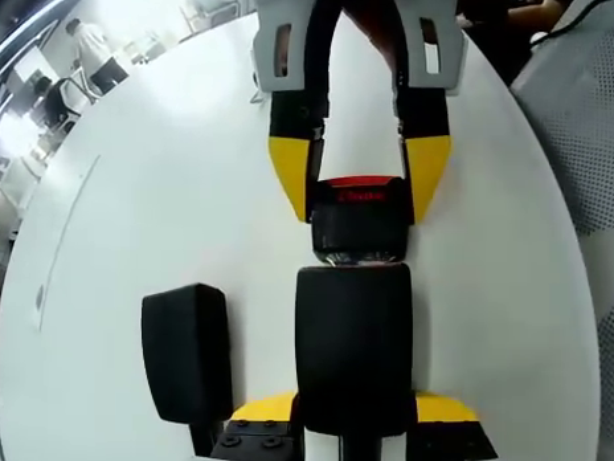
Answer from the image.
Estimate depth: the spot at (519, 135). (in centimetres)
About 15.7 cm

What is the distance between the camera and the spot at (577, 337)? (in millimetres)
About 87 mm

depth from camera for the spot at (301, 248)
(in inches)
About 6.3 in

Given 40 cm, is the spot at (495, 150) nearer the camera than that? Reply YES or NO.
YES

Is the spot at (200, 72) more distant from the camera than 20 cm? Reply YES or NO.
YES

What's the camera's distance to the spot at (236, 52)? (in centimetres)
About 36.5 cm

